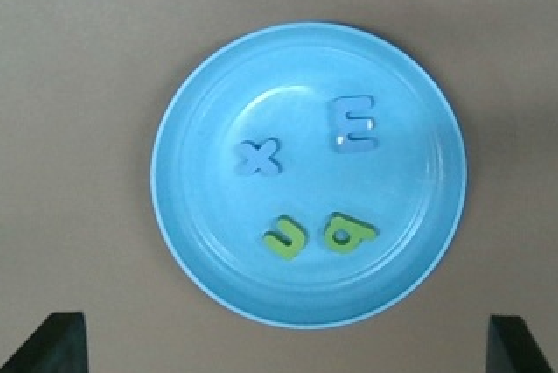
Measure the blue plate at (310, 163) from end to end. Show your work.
Actual size: about 19.8 cm
Edge pixels: (169, 105), (446, 244)
Size in the image = sqrt((446 - 169)^2 + (244 - 105)^2) = 310 px
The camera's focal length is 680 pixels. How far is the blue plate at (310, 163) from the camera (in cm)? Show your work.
Depth = focal length * actual size / size in the image = 680 * 19.8 / 310 = 43.4 cm
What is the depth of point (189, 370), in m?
0.474
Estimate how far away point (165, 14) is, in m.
0.439
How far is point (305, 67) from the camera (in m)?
0.440
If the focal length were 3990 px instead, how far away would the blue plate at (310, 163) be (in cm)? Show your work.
Depth = focal length * actual size / size in the image = 3990 * 19.8 / 310 = 254.8 cm
